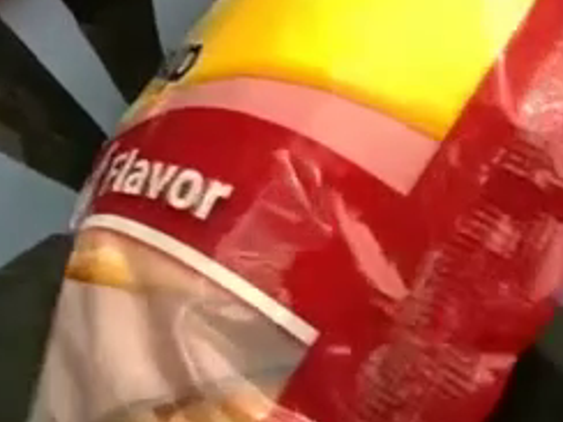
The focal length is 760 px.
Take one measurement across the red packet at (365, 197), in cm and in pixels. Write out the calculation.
Physical size ≈ 4.8 cm
Opposite edges: (165, 72), (550, 313)
Apparent size = √((550 - 165)² + (313 - 72)²) = 454 px
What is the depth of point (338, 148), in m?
0.073
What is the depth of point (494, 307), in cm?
7.1
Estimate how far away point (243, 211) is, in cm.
7.3
